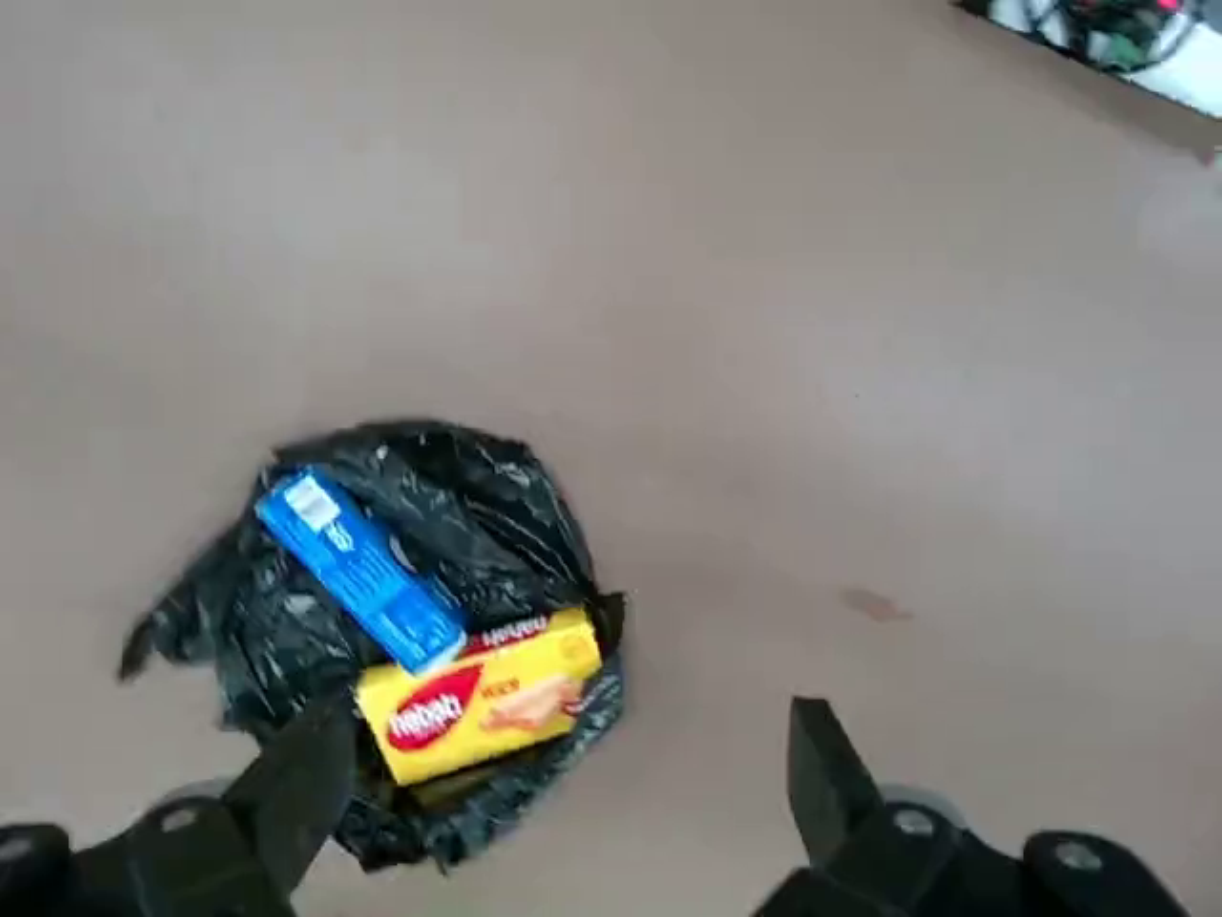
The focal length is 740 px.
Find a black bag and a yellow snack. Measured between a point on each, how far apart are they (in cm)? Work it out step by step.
Black bag: at (478, 516), depth ~ 58.6 cm
Yellow snack: at (506, 696), depth ~ 61.7 cm
Offset across the image ~ 15.3 cm
Depth offset = 61.7 - 58.6 = 3.1 cm
Straight-line distance = sqrt(offset across the image**2 + depth offset**2) = sqrt(15.3**2 + 3.1**2) = 15.6 cm
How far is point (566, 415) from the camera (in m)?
0.609
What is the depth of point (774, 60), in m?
0.569
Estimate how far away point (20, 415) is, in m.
0.575
